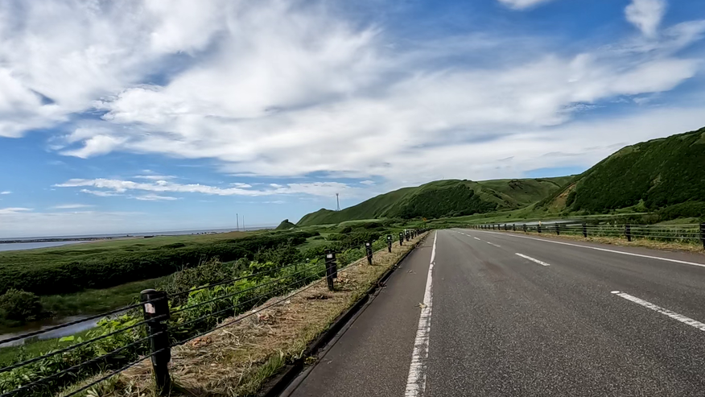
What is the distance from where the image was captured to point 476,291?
10.6 metres

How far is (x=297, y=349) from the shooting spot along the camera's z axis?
6214 millimetres

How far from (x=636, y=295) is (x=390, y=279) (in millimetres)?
7988

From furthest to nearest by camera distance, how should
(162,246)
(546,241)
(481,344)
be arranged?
(162,246)
(546,241)
(481,344)

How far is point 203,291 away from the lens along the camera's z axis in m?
10.7

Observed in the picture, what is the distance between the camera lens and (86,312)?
3274 centimetres

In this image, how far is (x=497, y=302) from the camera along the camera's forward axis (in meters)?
8.92

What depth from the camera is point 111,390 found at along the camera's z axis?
15.3 feet

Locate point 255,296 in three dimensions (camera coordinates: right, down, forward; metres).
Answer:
(-2.38, 2.41, 10.67)

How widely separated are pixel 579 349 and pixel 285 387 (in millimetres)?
3477

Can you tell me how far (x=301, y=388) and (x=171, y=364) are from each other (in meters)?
1.87

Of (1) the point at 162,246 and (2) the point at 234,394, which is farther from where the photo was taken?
(1) the point at 162,246

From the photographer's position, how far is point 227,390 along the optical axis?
15.5ft

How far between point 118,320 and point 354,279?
7.43 metres

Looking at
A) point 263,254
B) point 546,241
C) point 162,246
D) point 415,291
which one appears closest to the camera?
point 415,291

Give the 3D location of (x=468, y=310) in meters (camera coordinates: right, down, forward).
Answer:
(2.17, 2.12, 8.38)

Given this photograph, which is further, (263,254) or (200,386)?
(263,254)

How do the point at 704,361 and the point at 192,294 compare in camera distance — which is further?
the point at 192,294

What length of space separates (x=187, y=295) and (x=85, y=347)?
5165 millimetres

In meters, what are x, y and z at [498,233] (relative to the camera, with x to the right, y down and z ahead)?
(16.66, 4.14, 51.16)

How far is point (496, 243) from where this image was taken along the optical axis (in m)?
30.4

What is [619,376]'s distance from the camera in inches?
171

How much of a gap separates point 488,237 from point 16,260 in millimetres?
56747
